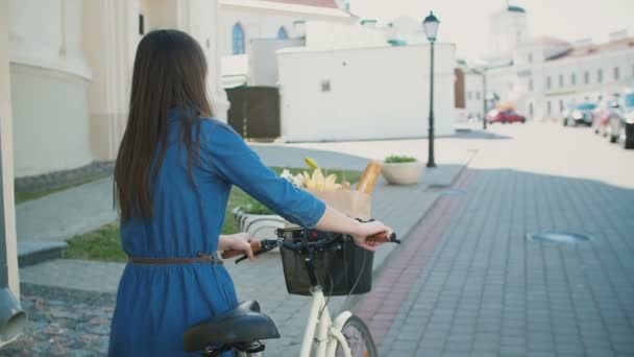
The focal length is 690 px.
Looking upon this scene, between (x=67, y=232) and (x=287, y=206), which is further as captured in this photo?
(x=67, y=232)

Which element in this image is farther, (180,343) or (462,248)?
(462,248)

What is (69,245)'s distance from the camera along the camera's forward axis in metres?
8.05

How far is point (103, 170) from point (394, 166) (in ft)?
20.2

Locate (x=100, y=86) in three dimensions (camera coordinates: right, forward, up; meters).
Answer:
(-4.87, 15.60, 2.08)

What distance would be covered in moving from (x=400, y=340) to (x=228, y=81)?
36872 mm

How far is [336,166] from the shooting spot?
1936 cm

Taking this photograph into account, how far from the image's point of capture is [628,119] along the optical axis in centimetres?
2412

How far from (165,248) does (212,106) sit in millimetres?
489

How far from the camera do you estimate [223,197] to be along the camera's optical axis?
2.22 meters

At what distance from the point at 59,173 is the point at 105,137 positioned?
2.25 meters

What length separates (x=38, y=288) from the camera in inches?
245

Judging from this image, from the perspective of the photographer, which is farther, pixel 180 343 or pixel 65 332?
pixel 65 332

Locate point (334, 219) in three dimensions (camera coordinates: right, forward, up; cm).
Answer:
(6, 233, -14)

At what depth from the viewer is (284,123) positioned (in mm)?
37188

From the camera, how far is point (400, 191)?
46.2 feet

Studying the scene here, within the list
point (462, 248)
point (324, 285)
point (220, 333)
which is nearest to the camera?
point (220, 333)

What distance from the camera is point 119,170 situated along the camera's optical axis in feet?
7.30

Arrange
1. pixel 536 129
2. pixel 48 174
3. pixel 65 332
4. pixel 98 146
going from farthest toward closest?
pixel 536 129 > pixel 98 146 > pixel 48 174 > pixel 65 332

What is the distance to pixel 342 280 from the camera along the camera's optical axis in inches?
105

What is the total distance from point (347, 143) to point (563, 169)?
52.6 feet

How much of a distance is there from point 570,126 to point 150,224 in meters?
51.8

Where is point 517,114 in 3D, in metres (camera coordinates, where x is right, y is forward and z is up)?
(19.51, 67.38, 6.23)
